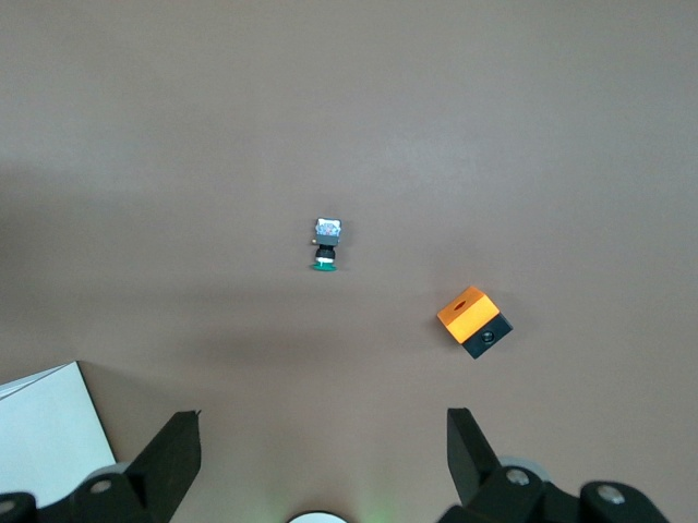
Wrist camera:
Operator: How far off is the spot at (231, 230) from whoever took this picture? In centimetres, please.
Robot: About 65.6 cm
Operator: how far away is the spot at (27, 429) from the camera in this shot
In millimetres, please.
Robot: About 556 mm
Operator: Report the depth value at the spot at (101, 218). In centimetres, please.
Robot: About 65.6 cm
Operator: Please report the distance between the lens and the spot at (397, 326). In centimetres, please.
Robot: About 67.1 cm
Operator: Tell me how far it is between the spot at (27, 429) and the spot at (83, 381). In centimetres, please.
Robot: About 13.2 cm
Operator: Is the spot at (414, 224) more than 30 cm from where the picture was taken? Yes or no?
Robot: Yes
